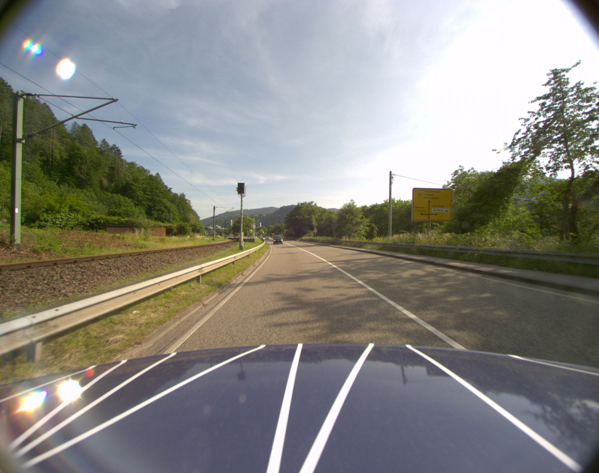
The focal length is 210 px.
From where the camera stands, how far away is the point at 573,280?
219 inches

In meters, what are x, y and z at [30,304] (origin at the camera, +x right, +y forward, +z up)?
(-5.73, 4.47, -1.40)

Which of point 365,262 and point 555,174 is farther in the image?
point 555,174

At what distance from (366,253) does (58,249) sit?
62.0 feet

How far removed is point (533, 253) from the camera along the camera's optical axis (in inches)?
279

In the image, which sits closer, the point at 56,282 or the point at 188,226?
the point at 56,282

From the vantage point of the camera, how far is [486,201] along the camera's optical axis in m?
17.2

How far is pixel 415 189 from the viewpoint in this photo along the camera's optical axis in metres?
14.3

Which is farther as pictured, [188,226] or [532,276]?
[188,226]

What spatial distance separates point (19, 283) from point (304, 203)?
7171 cm

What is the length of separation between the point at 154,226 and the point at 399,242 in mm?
41084

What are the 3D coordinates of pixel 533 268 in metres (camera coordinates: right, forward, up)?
(7.69, 6.95, -0.99)

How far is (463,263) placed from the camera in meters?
8.98

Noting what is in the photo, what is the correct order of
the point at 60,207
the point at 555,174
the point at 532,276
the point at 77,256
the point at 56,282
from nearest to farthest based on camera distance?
the point at 56,282 < the point at 532,276 < the point at 77,256 < the point at 555,174 < the point at 60,207

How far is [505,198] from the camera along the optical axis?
16.9 metres

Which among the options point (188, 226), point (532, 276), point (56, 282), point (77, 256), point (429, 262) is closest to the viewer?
point (56, 282)

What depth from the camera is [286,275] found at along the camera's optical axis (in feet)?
30.0

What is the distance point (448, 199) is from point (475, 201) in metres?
5.82

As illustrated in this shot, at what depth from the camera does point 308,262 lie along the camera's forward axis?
42.4 ft

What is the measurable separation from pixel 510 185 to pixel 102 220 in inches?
2222

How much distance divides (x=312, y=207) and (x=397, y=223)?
100 ft

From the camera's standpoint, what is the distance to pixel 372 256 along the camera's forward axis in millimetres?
14052

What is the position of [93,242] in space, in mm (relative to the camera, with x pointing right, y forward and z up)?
(-13999, 14248, -268)
